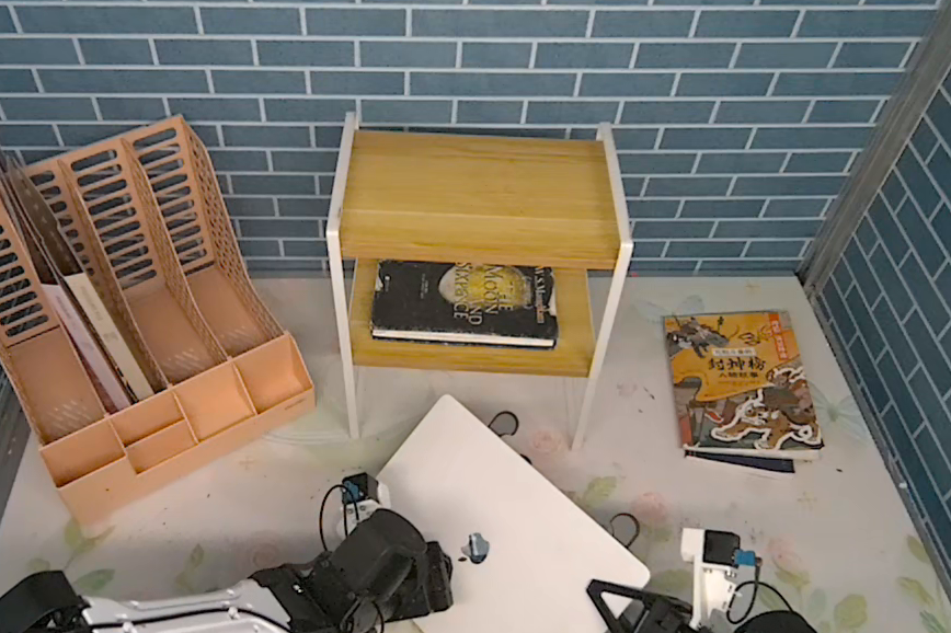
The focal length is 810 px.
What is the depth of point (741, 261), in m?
1.268
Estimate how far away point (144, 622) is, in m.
0.510
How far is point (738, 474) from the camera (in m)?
1.009
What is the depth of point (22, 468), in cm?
102.4
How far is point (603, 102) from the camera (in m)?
1.039
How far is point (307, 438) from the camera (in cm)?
103.9
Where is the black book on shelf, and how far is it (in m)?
(413, 301), 0.961 m
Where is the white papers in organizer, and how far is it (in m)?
(116, 373), 0.929 m
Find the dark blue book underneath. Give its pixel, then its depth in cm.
(747, 460), 101.4 cm
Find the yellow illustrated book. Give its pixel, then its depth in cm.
(740, 381), 108.5 cm
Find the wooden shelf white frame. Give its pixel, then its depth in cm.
(556, 202), 84.2 cm
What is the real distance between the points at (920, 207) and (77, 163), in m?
1.067
